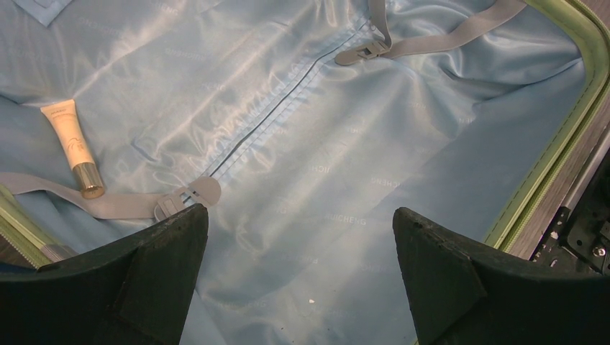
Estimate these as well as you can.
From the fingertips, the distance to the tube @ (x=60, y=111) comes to 30 centimetres.
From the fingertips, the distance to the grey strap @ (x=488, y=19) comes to 29 centimetres.
